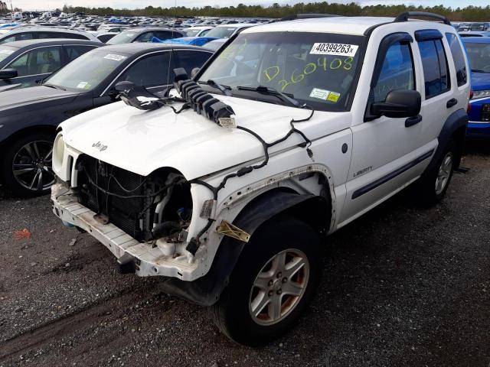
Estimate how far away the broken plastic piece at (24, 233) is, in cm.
421.1
